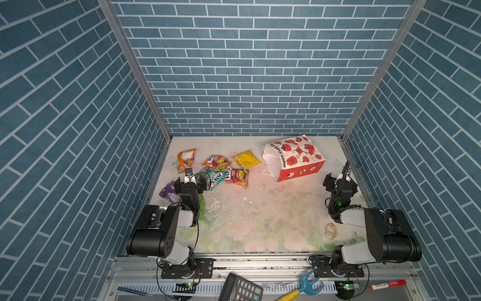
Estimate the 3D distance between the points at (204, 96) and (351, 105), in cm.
86.4
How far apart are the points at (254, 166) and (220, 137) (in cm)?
33.6
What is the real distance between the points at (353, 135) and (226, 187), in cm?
88.0
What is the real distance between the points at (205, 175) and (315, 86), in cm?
76.7
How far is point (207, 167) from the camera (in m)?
1.053
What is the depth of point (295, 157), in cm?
96.3
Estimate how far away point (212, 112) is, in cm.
114.0
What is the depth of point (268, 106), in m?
1.100
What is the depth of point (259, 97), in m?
1.059
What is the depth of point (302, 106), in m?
1.099
